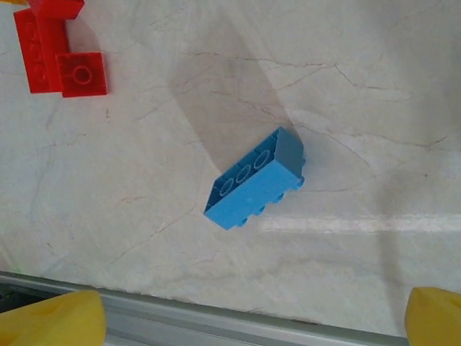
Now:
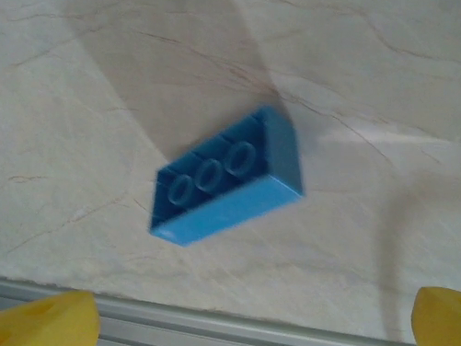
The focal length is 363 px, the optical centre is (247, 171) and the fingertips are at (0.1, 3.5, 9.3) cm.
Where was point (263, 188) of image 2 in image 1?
[271, 171]
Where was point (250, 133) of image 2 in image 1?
[269, 144]
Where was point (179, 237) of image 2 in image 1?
[222, 220]
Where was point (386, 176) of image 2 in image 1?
[368, 176]
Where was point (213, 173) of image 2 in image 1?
[245, 172]
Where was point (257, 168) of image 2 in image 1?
[268, 160]
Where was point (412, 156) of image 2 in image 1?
[383, 159]
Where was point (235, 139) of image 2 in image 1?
[261, 151]
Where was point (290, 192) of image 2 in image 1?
[290, 176]
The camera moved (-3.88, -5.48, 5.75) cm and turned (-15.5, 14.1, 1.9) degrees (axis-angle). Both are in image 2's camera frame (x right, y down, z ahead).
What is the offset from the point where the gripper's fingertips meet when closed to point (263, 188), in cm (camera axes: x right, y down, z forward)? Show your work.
Same point in image 1: (271, 171)
Lens distortion: small
Corrected for the turn = (271, 171) rotated by (15.5, -14.1, -1.9) degrees = (178, 70)
Shift in y = 70 − 188 = -118 px
Pixels from centre = 70 − 171 = -101 px
Depth = (focal length × move down − pixels from centre × move ahead) ÷ shift = (363 × (-5.48) − (-101) × 5.75) ÷ (-118) = (-1989.24 − (-580.75)) ÷ (-118) = -1408.49 ÷ (-118) = 11.9 cm
Right of the camera = (x − centre x) × depth ÷ focal length = (263 − 247) × 11.9 ÷ 363 = 0.5 cm
Down from the camera = (y − centre y) × depth ÷ focal length = (188 − 171) × 11.9 ÷ 363 = 0.6 cm
Offset = (right, down, depth) − fingertips = (0.5, 0.6, 11.9) − (0.1, 3.5, 9.3) = (0.4, -2.9, 2.6) cm
If I closed now, would that point be between the fingertips? no
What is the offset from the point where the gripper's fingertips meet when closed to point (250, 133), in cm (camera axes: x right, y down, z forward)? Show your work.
Same point in image 1: (269, 144)
Lens distortion: small
Corrected for the turn = (269, 144) rotated by (15.5, -14.1, -1.9) degrees = (174, 40)
Shift in y = 40 − 133 = -93 px
Pixels from centre = 40 − 171 = -131 px
Depth = (focal length × move down − pixels from centre × move ahead) ÷ shift = (363 × (-5.48) − (-131) × 5.75) ÷ (-93) = (-1989.24 − (-753.25)) ÷ (-93) = -1235.99 ÷ (-93) = 13.3 cm
Right of the camera = (x − centre x) × depth ÷ focal length = (250 − 247) × 13.3 ÷ 363 = 0.1 cm
Down from the camera = (y − centre y) × depth ÷ focal length = (133 − 171) × 13.3 ÷ 363 = -1.4 cm
Offset = (right, down, depth) − fingertips = (0.1, -1.4, 13.3) − (0.1, 3.5, 9.3) = (0.0, -4.9, 4.0) cm
If I closed now, would that point be between the fingertips? no
